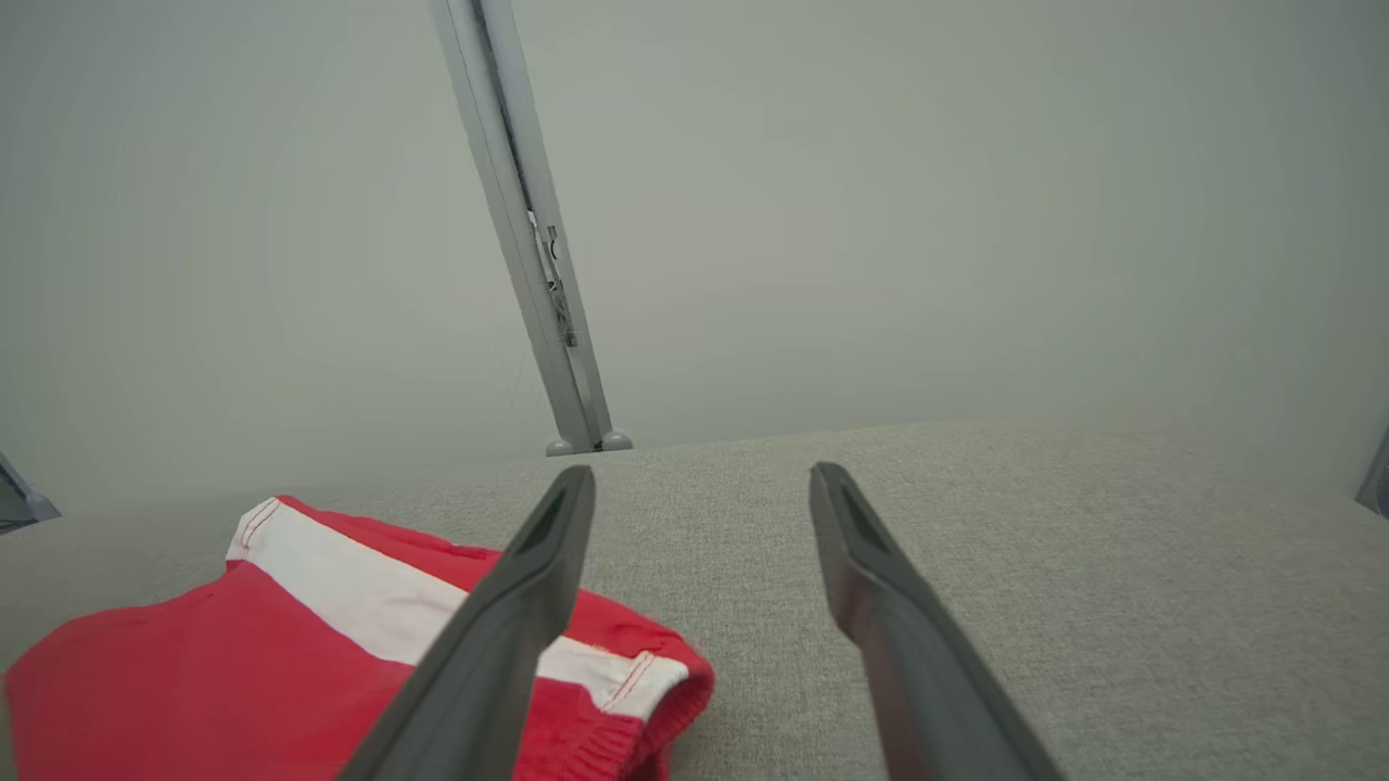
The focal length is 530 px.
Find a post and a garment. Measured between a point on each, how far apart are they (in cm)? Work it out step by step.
Post: at (532, 240), depth: about 61.7 cm
Garment: at (216, 673), depth: about 22.6 cm
Offset in the image plane: about 33.0 cm
Depth offset = 61.7 - 22.6 = 39.1 cm
Straight-line distance = sqrt(offset in the image plane^2 + depth offset^2) = sqrt(33.0^2 + 39.1^2) = 51.2 cm
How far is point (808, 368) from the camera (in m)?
0.65
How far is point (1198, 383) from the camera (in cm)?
59.3
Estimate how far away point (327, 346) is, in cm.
69.1
